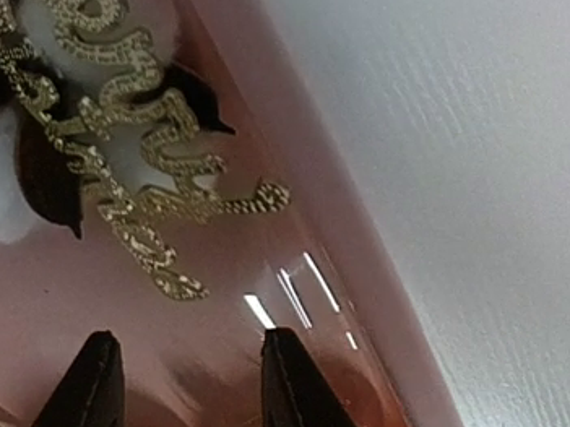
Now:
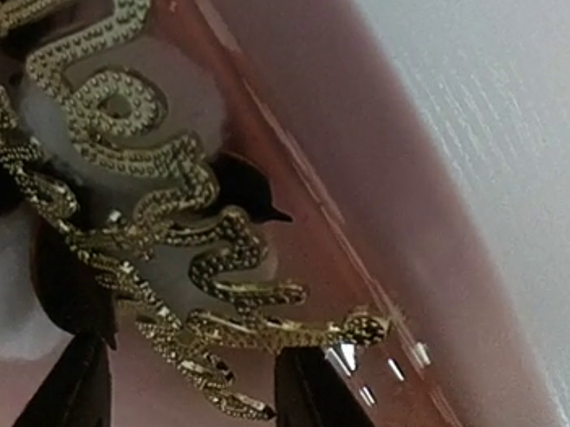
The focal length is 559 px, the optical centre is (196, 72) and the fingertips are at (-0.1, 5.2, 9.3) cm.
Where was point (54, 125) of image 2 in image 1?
[44, 26]
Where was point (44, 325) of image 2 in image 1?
[23, 209]
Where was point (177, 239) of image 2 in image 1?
[131, 118]
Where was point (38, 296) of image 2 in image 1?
[19, 182]
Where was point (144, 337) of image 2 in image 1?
[103, 220]
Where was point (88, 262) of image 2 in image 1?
[62, 150]
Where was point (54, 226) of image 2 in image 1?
[36, 118]
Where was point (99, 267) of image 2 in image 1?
[71, 153]
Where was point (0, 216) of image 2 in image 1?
out of view
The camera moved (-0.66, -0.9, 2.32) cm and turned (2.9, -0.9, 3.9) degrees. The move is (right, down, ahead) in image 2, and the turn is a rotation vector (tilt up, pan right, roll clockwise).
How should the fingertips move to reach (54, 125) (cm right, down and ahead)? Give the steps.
Match in image 1: (44, 26)
Lens distortion: small
With the camera's turn undone = (44, 26) rotated by (-2.9, 0.9, -3.9) degrees = (52, 65)
Disparity in y = 65 - 125 = -60 px
Pixels from centre = 65 - 72 = -7 px
Depth = (focal length × move down - pixels from centre × move ahead) / disparity = (559 × (-0.9) - (-7) × 2.32) / (-60) = (-503.1 - (-16.24)) / (-60) = -486.86 / (-60) = 8.1 cm
Right of the camera = (x - centre x) × depth / focal length = (54 - 196) × 8.1 / 559 = -2.1 cm
Down from the camera = (y - centre y) × depth / focal length = (125 - 72) × 8.1 / 559 = 0.8 cm
Offset = (right, down, depth) - fingertips = (-2.1, 0.8, 8.1) - (-0.1, 5.2, 9.3) = (-2.0, -4.4, -1.2) cm
Would closing now pinch that exact spot? no
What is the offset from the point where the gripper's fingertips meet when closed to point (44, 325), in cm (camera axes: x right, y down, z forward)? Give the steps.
Match in image 1: (23, 209)
Lens distortion: too large to triangulate
Estimated depth ≈ 10.0 cm
Right of the camera ≈ -3.0 cm
Down from the camera ≈ 5.0 cm
Offset = (right, down, depth) - fingertips = (-3.0, 5.0, 10.0) - (-0.1, 5.2, 9.3) = (-2.9, -0.2, 0.7) cm
Would closing now pinch that exact spot? maybe
